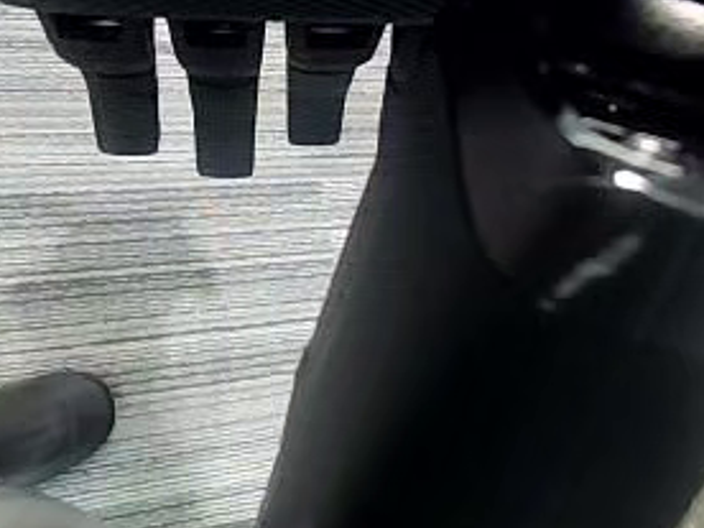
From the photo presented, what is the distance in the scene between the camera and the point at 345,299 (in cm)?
8.3

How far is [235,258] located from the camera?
0.570m

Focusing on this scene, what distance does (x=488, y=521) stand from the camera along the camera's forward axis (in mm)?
79

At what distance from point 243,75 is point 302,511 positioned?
0.067 meters

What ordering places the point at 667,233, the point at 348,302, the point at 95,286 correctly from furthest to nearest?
1. the point at 95,286
2. the point at 348,302
3. the point at 667,233

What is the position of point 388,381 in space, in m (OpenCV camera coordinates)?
(0.004, 0.011, 0.078)

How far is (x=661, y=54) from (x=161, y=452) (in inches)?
20.90

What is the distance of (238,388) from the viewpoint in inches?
22.41

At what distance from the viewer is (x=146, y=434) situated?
1.796 feet

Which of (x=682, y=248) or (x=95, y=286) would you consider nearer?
(x=682, y=248)

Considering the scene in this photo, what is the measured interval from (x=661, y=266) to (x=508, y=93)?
18 millimetres

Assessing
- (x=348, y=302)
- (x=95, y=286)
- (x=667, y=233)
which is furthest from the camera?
(x=95, y=286)

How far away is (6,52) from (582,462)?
54.6cm

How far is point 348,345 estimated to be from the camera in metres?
0.082

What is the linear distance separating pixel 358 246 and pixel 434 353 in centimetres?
1.5

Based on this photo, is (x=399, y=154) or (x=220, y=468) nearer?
(x=399, y=154)

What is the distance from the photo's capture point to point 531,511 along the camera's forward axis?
7.7 centimetres

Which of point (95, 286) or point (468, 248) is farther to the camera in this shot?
point (95, 286)

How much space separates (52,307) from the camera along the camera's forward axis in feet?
1.736

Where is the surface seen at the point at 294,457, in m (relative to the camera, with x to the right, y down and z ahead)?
(-0.007, 0.022, 0.092)

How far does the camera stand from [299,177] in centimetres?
58.8

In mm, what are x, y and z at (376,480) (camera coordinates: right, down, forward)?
(2, 22, 83)
